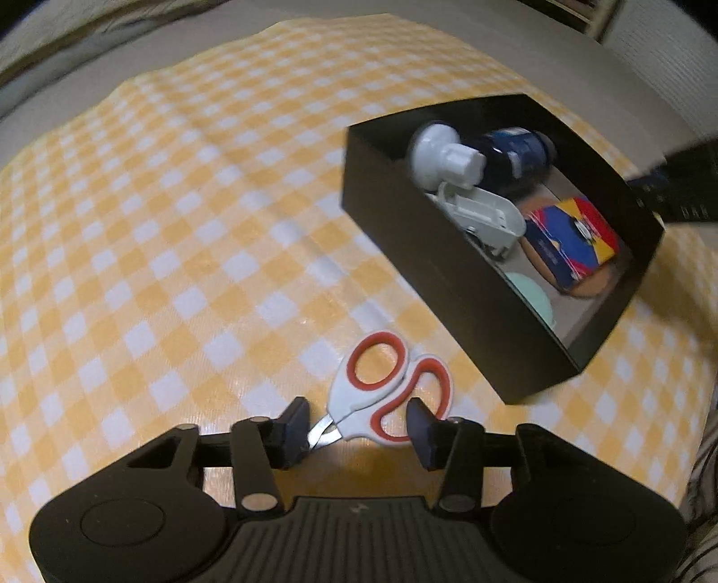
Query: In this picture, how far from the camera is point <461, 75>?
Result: It's 34.5 cm away.
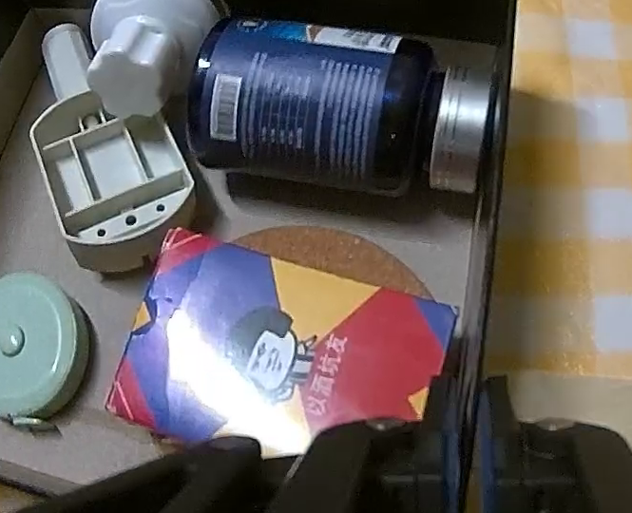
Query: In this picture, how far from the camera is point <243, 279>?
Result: It's 20.9 cm away.
